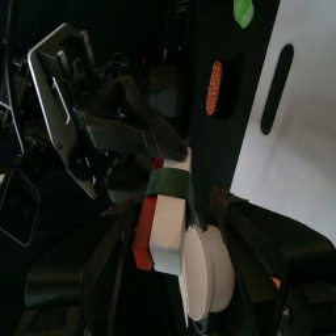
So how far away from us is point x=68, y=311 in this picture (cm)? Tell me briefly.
Around 6.9 centimeters.

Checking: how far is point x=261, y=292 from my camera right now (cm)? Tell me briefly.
It's 10.3 centimeters away.

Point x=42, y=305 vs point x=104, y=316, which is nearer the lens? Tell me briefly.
Point x=42, y=305 is in front.

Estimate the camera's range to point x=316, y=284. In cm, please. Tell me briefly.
Its depth is about 7.2 centimeters.

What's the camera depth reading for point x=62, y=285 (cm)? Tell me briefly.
Its depth is about 6.9 centimeters.

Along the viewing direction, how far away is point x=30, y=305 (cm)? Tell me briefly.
Around 6.8 centimeters.

